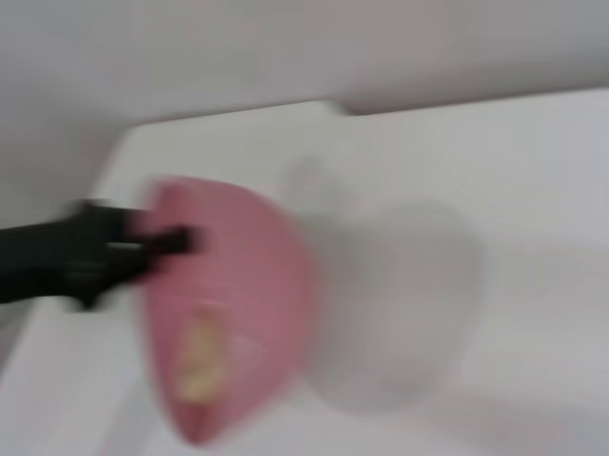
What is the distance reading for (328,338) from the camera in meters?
0.417

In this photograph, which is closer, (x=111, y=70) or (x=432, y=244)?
(x=432, y=244)

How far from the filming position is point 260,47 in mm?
495

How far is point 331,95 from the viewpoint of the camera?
1.762ft

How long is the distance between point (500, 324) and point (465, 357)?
1.13 inches

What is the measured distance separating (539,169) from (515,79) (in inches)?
4.03

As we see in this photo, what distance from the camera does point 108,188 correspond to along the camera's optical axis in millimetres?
748

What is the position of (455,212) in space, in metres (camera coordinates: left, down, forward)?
(-0.099, -0.012, 0.397)

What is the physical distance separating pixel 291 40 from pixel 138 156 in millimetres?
340

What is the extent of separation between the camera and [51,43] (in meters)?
0.588

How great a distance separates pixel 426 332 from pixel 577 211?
0.381ft

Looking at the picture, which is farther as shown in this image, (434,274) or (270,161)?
(270,161)

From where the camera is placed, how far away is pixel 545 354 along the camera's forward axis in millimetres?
320

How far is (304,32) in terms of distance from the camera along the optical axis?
18.00 inches

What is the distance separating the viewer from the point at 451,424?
33.7 cm

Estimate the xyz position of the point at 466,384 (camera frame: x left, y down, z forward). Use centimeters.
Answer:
(-9.1, 9.1, 34.0)

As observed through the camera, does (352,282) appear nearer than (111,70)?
Yes

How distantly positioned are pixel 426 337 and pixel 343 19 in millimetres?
238

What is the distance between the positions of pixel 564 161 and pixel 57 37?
482 millimetres

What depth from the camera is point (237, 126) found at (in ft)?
2.029

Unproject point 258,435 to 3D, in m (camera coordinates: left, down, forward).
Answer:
(0.038, 0.151, 0.422)
